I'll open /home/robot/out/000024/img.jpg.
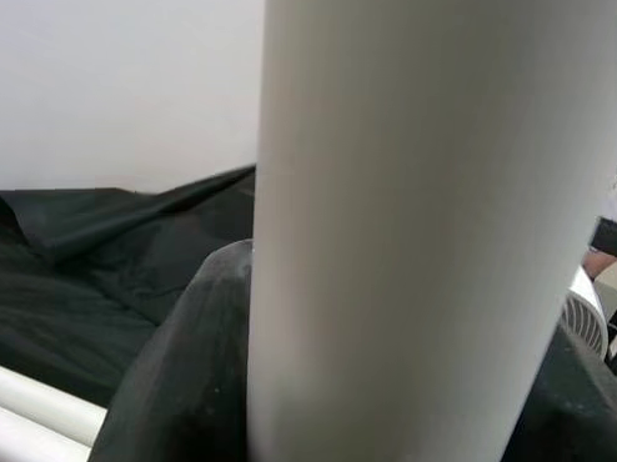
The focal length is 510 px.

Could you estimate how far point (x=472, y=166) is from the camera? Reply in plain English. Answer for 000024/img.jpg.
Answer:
4.9 cm or so.
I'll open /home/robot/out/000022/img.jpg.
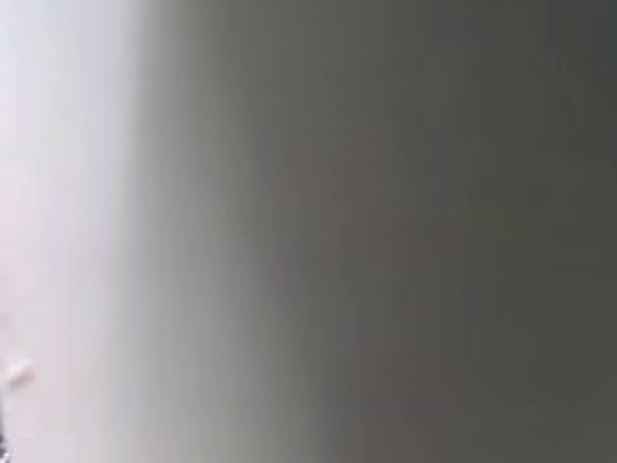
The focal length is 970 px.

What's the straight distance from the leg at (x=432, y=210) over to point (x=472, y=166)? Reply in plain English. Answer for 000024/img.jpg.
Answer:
Around 0.6 cm.
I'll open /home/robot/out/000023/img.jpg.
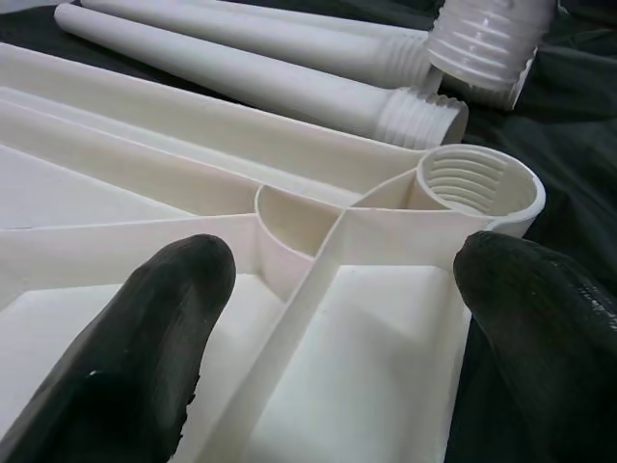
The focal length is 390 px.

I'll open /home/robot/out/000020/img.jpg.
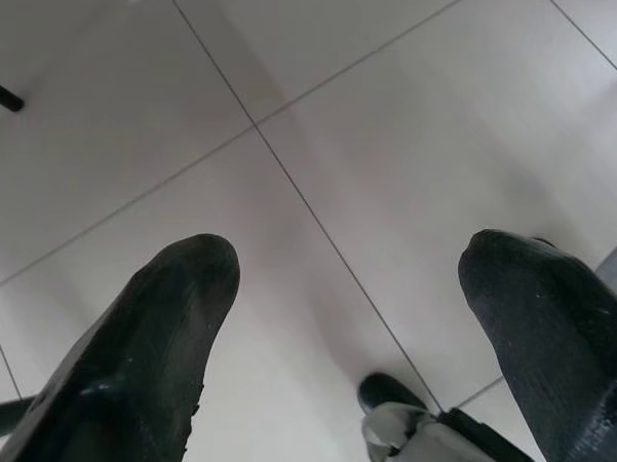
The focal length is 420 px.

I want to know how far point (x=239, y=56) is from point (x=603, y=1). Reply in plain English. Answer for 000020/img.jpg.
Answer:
Close to 70.5 cm.
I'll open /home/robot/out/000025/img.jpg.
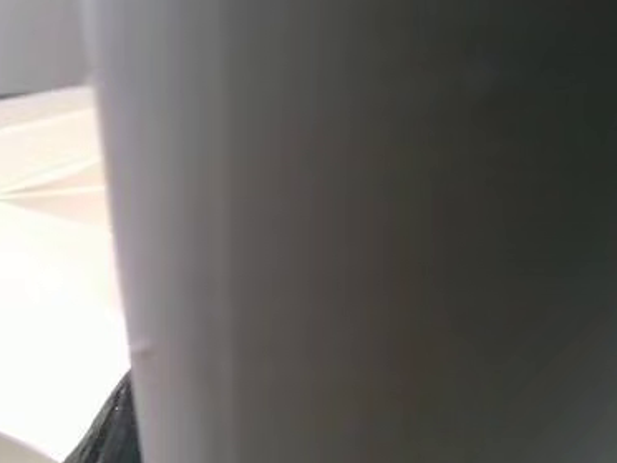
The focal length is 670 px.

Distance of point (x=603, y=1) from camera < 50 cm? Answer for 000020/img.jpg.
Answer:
No
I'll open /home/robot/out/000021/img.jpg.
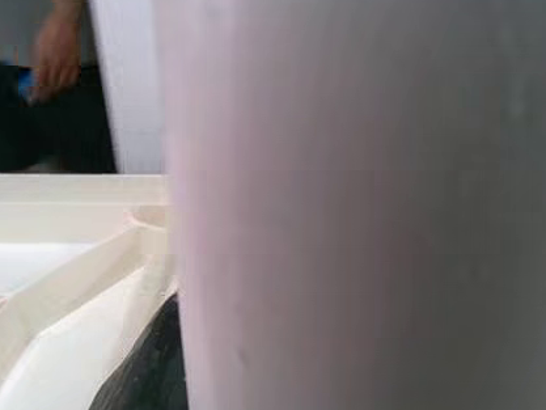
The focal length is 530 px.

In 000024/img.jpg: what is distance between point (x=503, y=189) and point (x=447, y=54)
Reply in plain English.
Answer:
My estimate is 1.4 cm.
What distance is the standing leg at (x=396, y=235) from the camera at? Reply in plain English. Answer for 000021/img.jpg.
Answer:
The camera is 4.3 cm from the standing leg at (x=396, y=235).
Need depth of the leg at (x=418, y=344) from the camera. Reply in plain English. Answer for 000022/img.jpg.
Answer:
4.9 cm, roughly.
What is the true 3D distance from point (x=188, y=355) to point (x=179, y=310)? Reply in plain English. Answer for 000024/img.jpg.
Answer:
I'd say 1.1 cm.
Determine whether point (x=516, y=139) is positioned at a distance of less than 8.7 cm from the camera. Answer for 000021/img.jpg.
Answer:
Yes
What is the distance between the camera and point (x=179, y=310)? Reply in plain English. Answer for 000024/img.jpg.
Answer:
About 7.0 cm from the camera.
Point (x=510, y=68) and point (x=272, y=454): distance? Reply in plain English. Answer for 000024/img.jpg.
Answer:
It's about 4.7 cm.
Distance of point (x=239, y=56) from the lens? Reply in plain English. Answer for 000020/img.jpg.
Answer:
Its depth is about 83.1 cm.
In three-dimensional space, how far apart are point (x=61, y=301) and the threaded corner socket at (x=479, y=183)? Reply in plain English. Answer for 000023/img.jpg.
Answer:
Estimated: 17.9 cm.
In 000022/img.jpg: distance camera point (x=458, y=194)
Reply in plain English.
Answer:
Around 4.7 cm.
